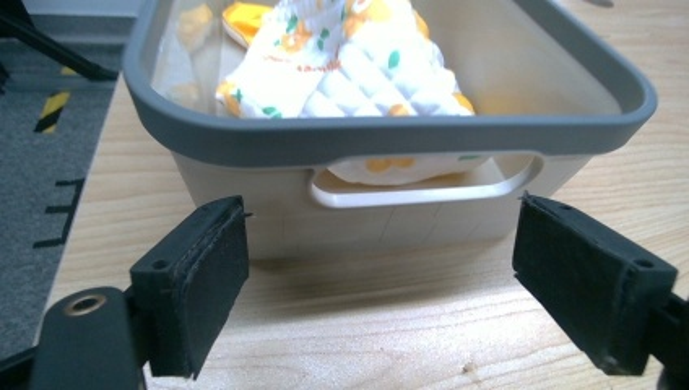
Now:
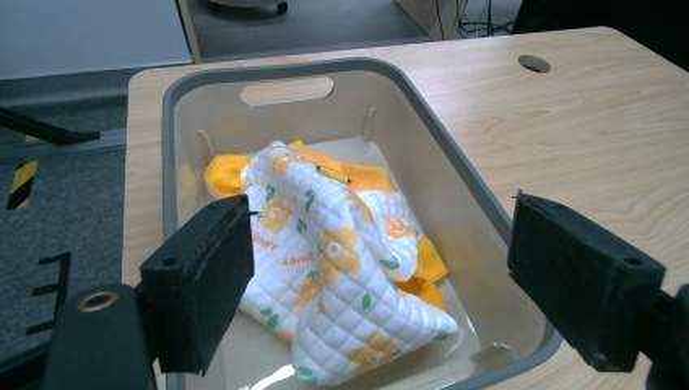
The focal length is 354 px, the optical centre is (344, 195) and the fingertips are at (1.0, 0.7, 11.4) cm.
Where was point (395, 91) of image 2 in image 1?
out of view
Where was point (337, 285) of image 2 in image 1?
[359, 38]
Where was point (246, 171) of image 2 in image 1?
[268, 15]
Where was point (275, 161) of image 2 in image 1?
out of view
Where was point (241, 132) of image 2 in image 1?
out of view
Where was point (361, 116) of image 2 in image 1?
out of view
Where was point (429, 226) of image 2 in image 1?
[468, 88]
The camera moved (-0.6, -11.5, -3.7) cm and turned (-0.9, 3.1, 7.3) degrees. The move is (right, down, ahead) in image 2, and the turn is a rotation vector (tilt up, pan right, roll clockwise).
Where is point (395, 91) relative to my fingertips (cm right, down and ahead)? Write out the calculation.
Match in image 1: out of view, so can't triangulate
Depth ≈ 31.4 cm
Right of the camera = (x - centre x) × depth / focal length = (395 - 344) × 31.4 / 354 = 4.5 cm
Down from the camera = (y - centre y) × depth / focal length = (91 - 195) × 31.4 / 354 = -9.2 cm
Offset = (right, down, depth) - fingertips = (4.5, -9.2, 31.4) - (1.0, 0.7, 11.4) = (3.5, -9.9, 20.0) cm
Between the fingers? no
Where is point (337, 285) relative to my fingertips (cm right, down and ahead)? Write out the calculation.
Match in image 1: (359, 38)
Lens distortion: small
With the camera's turn undone = (359, 38) rotated by (0.9, -3.1, -7.3) degrees = (319, 32)
Parallax in y = 32 - 285 = -253 px
Pixels from centre = 32 - 195 = -163 px
Depth = (focal length × move down - pixels from centre × move ahead) / parallax = (354 × (-11.5) - (-163) × (-3.7)) / (-253) = (-4071 - 603.1) / (-253) = -4674.1 / (-253) = 18.5 cm
Right of the camera = (x - centre x) × depth / focal length = (337 - 344) × 18.5 / 354 = -0.4 cm
Down from the camera = (y - centre y) × depth / focal length = (285 - 195) × 18.5 / 354 = 4.7 cm
Offset = (right, down, depth) - fingertips = (-0.4, 4.7, 18.5) - (1.0, 0.7, 11.4) = (-1.4, 4.0, 7.1) cm
Between the fingers? no
